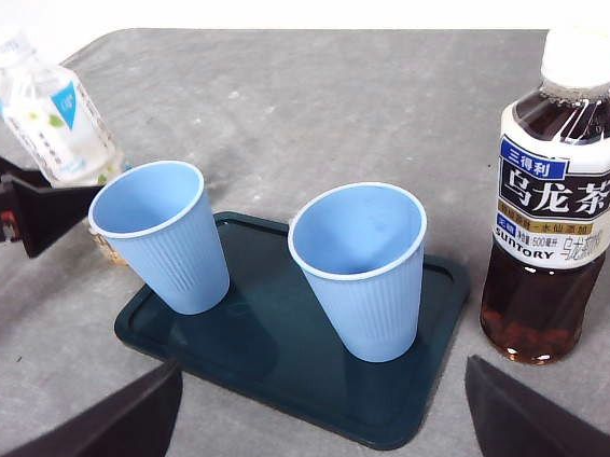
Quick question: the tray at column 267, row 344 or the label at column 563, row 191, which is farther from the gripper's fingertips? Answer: tray
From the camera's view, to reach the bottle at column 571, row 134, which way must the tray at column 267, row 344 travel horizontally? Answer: right
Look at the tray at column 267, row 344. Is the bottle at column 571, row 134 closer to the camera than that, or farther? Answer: closer
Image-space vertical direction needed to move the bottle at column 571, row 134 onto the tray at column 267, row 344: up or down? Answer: down
